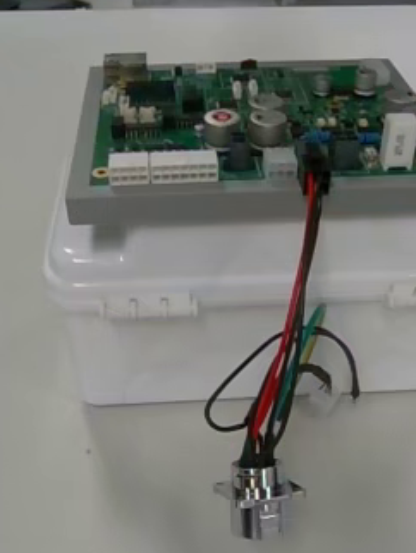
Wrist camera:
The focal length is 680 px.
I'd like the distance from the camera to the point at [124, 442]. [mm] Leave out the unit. 381
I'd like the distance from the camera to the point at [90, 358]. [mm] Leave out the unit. 373
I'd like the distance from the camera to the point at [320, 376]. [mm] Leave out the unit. 382
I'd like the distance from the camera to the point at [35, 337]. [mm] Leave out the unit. 452
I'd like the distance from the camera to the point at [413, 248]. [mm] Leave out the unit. 339
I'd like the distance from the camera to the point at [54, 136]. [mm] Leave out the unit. 691
